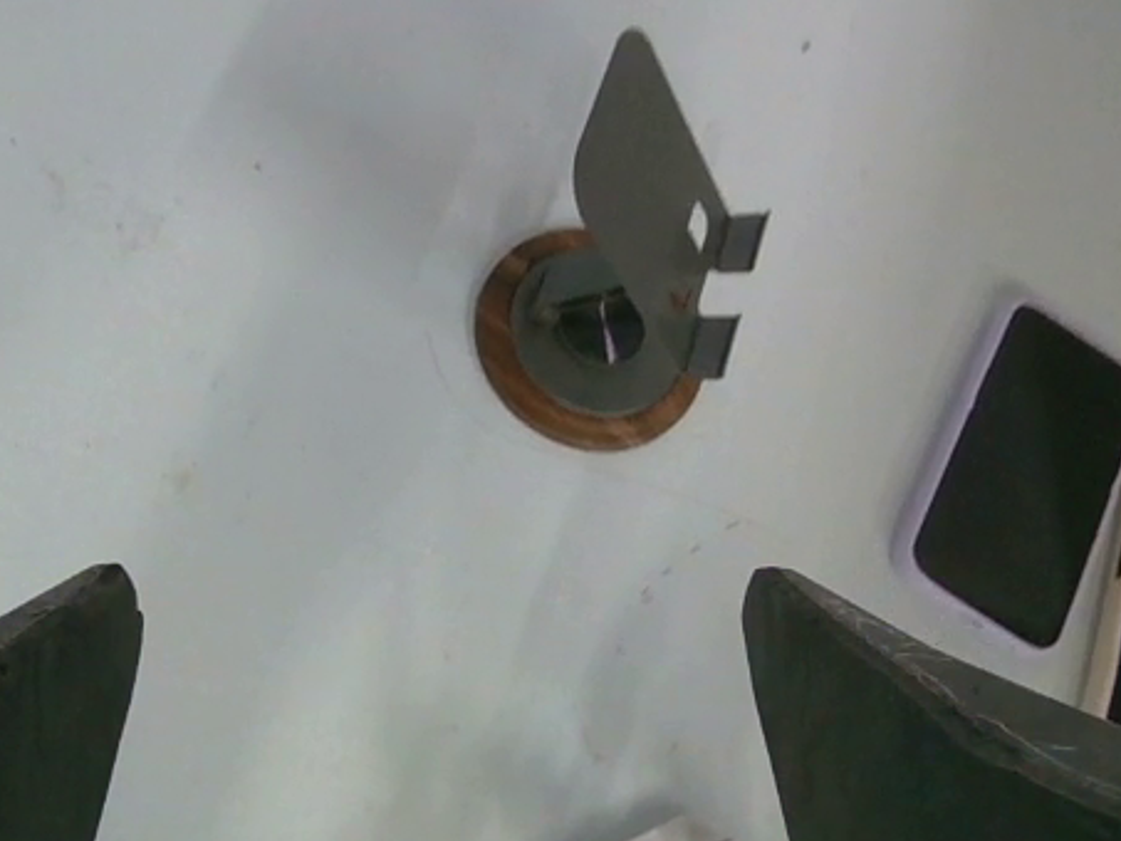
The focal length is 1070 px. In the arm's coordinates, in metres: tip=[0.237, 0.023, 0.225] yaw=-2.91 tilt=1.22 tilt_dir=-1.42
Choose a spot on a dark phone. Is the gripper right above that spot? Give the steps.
Dark phone: pixel (1028, 481)
Spot straight below the gripper: (304, 732)
Gap right in the picture ~ 0.291 m
Gap up in the picture ~ 0.104 m
Picture right, in the arm's axes = (cos(yaw), sin(yaw)) = (cos(-2.91), sin(-2.91)) = (-0.973, -0.230)
Picture up, in the arm's axes = (-sin(yaw), cos(yaw)) = (0.230, -0.973)
Move = gap right * picture right + gap up * picture up = 0.291 * (-0.973, -0.230) + 0.104 * (0.230, -0.973) = (-0.259, -0.168) m
Target = tip + move = (0.237, 0.023) + (-0.259, -0.168) = (-0.022, -0.145) m
Length of the move = sqrt((-0.259)**2 + (-0.168)**2) = 0.309 m
Lined up (within 0.02 m)? 0.309 >= 0.02, so no
